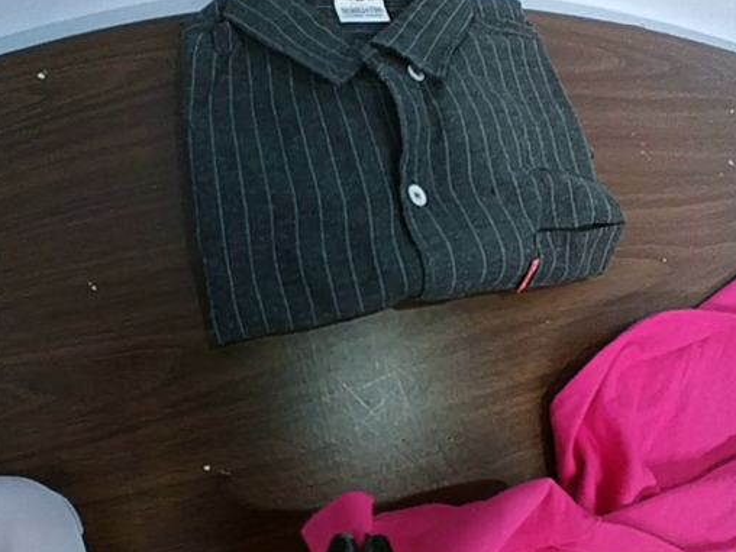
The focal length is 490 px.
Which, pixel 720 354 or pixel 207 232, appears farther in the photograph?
pixel 720 354

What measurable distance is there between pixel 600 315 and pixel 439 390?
12.4 cm

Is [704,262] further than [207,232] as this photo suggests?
Yes

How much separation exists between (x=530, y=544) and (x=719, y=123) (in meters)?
0.446

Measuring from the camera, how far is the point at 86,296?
0.736 feet

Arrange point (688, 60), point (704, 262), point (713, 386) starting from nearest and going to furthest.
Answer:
1. point (713, 386)
2. point (704, 262)
3. point (688, 60)

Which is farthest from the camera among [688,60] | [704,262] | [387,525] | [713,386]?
[688,60]

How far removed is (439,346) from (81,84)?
0.272 meters

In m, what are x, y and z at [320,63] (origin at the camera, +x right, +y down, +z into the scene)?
(-0.025, -0.116, 0.248)

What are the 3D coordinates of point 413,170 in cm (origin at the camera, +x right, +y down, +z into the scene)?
(2.3, -5.3, 24.2)

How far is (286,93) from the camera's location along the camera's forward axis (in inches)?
9.70

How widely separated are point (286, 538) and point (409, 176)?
0.190m

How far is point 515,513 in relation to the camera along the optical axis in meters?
0.192

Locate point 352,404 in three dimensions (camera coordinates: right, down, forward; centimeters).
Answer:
(-0.8, 6.5, 24.0)

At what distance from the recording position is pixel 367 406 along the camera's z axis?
0.792ft

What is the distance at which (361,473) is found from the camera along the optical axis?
9.09 inches

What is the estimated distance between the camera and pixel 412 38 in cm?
26.6

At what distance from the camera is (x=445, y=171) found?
0.253 metres

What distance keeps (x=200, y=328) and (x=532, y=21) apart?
35.5 cm

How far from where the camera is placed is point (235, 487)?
215 millimetres

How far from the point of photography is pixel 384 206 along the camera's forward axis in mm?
234

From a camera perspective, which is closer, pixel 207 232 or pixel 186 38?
pixel 207 232

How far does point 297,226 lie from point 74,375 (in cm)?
13.6
